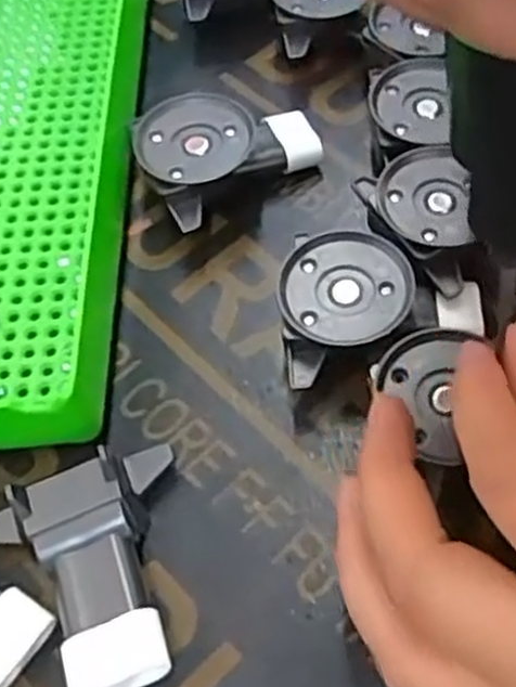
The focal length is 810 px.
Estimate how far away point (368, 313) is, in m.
0.25
